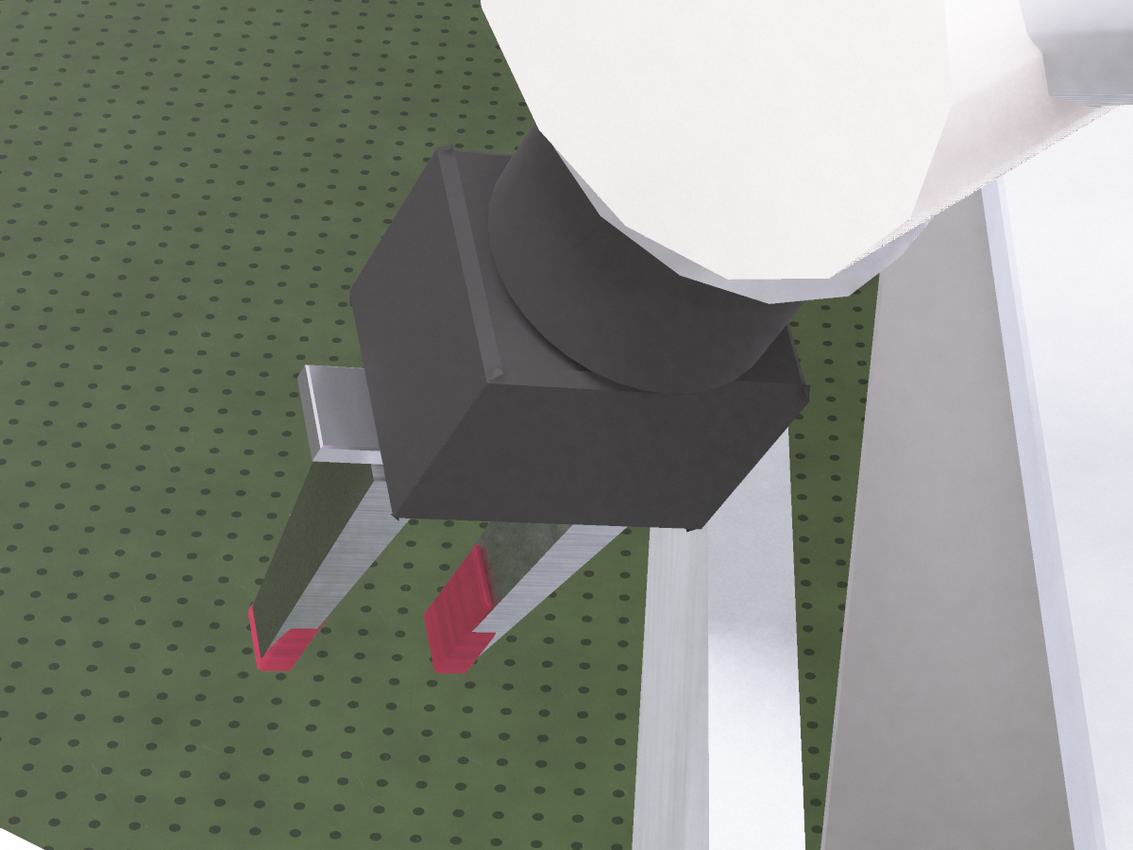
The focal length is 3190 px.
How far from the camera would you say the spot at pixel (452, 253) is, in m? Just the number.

0.61

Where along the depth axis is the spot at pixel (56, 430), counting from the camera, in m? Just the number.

2.34

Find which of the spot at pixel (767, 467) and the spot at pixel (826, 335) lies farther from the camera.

spot at pixel (826, 335)

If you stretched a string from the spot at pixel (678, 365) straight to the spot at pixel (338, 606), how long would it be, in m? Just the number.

1.59

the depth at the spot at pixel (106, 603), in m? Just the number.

2.17

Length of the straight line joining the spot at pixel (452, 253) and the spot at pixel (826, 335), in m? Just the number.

1.87

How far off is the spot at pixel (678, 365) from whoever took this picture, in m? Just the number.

0.60

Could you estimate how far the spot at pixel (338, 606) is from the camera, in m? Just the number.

2.18

